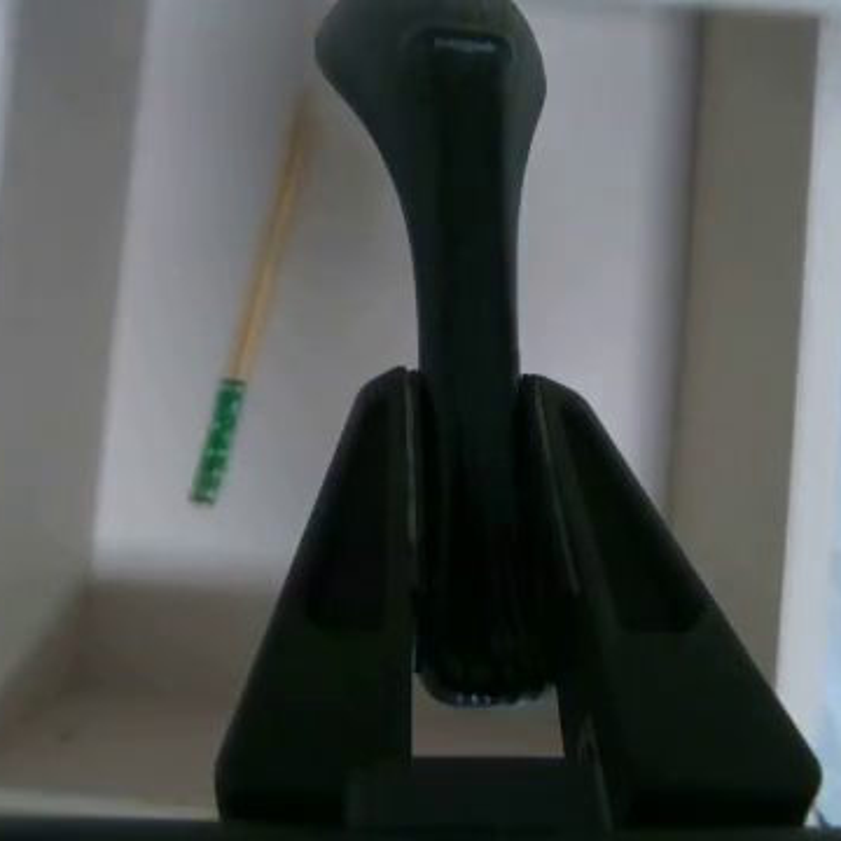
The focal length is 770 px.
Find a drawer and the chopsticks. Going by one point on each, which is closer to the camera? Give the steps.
Drawer: at (31, 351), depth ≈ 35.0 cm
Chopsticks: at (253, 328), depth ≈ 45.5 cm
Comparison: 35.0 < 45.5
Answer: drawer
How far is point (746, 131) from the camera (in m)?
0.375
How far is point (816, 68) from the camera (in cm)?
32.0
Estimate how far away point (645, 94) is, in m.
0.452
